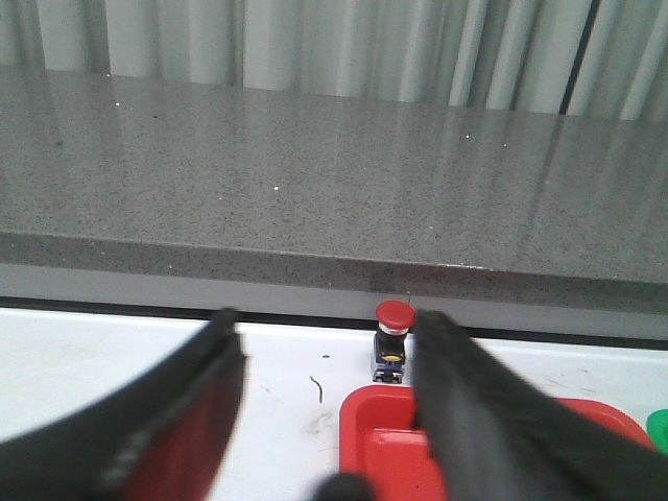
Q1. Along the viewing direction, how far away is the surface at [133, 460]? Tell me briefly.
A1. It's 6.4 centimetres away.

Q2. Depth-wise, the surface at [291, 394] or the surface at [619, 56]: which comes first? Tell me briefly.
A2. It's the surface at [291, 394].

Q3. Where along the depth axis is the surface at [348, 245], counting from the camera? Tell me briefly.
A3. It's roughly 55.4 centimetres from the lens.

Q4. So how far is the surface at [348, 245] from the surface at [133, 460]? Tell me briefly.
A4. Somewhere around 49.1 centimetres.

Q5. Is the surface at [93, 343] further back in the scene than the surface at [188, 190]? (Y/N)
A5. N.

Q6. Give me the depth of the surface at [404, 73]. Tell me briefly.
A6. Roughly 108.6 centimetres from the viewpoint.

